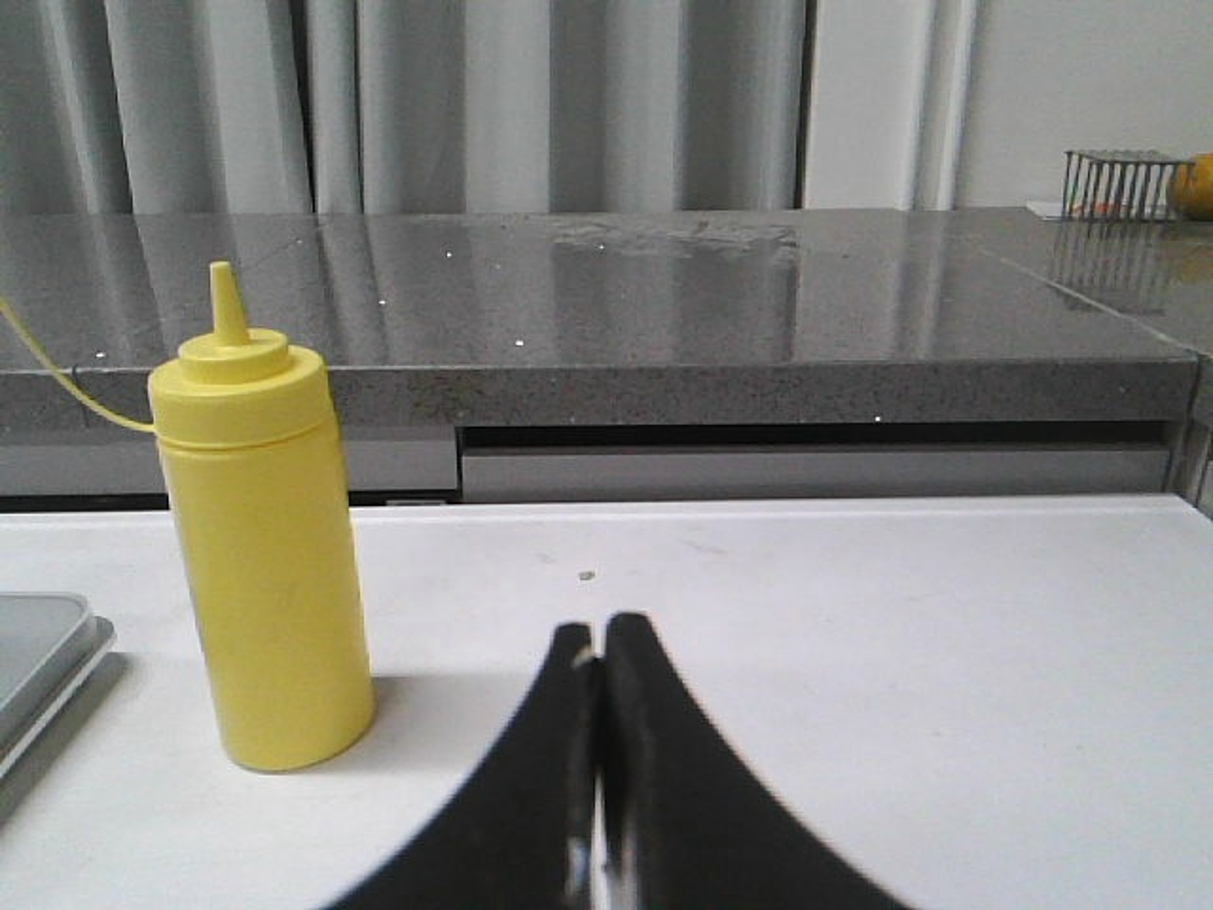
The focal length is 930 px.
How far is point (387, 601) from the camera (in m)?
0.498
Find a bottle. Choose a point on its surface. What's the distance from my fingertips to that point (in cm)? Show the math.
Where the fingertips would meet: pixel (624, 689), depth ≈ 11.7 cm
Bottle: pixel (241, 402), depth ≈ 32.2 cm
Forward = object depth - fingertip depth = 32.2 - 11.7 = 20.5 cm
Right of the fingertips ≈ -12.6 cm
Down from the fingertips ≈ -4.2 cm
Straight-line distance = sqrt(forward^2 + right^2 + down^2) = sqrt(20.5^2 + (-12.6)^2 + (-4.2)^2) = 24.4 cm
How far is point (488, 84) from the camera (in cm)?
112.8
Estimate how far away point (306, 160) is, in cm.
112.3
